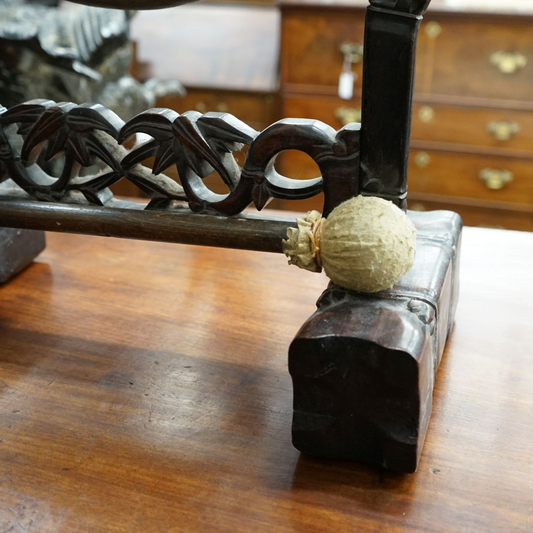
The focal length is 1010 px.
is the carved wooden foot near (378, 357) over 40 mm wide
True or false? true
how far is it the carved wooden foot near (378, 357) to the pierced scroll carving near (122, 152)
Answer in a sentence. Taking depth into account, the carved wooden foot near (378, 357) and the pierced scroll carving near (122, 152) are 243 mm apart.
